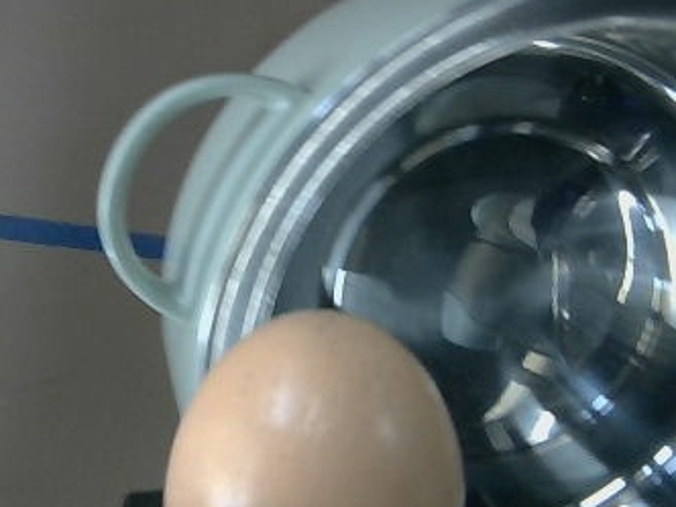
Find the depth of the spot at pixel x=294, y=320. about 15.6cm
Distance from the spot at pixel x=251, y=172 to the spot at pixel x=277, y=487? about 13.0cm
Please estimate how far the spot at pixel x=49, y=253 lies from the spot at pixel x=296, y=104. about 16.1cm
